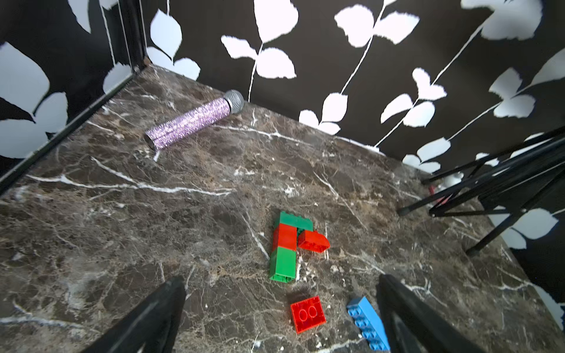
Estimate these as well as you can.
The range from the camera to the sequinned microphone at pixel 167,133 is 36 centimeters.
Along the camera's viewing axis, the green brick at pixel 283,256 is 30 centimeters out.
